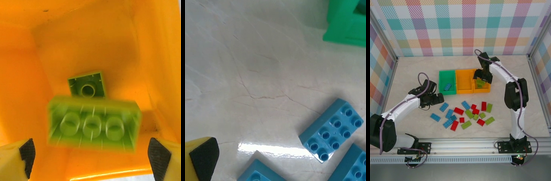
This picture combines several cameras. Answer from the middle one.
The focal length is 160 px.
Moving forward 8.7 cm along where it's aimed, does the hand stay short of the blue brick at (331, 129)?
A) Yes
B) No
B

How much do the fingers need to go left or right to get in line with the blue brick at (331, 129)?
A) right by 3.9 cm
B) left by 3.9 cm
A

